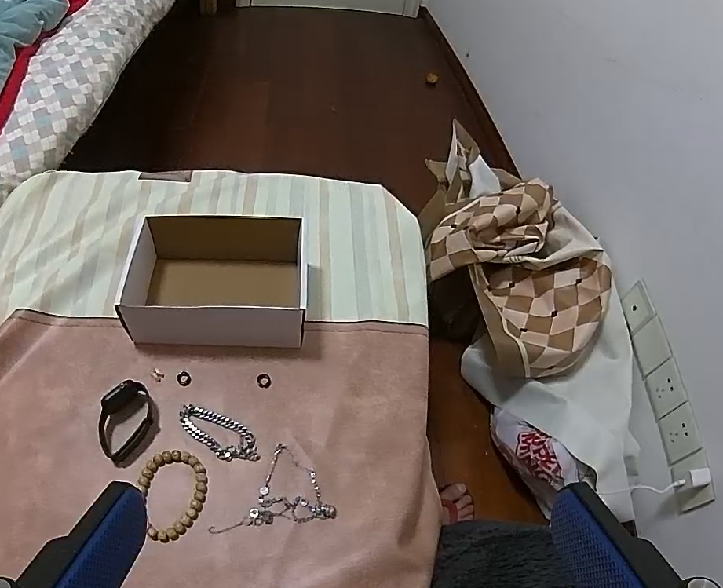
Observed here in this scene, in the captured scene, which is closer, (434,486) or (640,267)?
(434,486)

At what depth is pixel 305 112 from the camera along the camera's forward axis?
1.547 meters

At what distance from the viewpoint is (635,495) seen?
2.568 feet

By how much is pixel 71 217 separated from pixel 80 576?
0.608 m

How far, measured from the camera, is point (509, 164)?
1.437 meters

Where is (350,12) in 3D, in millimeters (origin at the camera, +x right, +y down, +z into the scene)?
(-47, -1474, 2215)

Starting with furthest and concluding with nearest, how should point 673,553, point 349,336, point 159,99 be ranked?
point 159,99 > point 673,553 > point 349,336

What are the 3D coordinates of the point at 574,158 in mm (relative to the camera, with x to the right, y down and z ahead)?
(521, -345, 1083)

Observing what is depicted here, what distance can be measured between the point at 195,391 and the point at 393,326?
21.9cm

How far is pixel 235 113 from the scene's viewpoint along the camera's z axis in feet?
4.923

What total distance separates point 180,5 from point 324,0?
742 millimetres

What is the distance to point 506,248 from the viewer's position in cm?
91.0

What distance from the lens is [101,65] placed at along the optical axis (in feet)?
2.716

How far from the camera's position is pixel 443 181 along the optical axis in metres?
1.090

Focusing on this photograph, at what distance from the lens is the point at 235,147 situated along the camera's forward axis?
1382 millimetres

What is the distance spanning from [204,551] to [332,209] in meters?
0.430

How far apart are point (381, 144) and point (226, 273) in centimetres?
107.8

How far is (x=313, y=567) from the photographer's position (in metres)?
0.363

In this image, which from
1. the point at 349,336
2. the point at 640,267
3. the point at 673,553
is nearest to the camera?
the point at 349,336

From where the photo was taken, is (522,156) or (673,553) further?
(522,156)

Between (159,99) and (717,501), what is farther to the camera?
(159,99)

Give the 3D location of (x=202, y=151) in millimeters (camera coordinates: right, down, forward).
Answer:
(-472, -437, 1358)

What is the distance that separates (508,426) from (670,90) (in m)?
0.723
